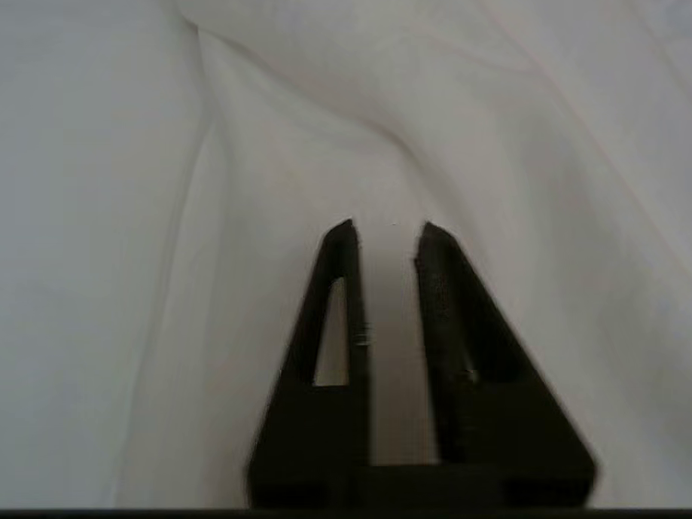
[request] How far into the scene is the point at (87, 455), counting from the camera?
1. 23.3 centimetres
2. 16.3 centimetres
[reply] 2
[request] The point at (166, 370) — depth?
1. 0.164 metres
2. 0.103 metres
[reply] 1
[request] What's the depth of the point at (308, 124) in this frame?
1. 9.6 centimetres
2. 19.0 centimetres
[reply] 2
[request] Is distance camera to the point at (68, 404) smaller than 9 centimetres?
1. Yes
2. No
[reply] 2
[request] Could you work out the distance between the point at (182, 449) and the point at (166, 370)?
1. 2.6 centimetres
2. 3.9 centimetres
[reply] 1
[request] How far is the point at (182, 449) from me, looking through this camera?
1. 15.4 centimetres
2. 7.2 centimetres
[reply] 1
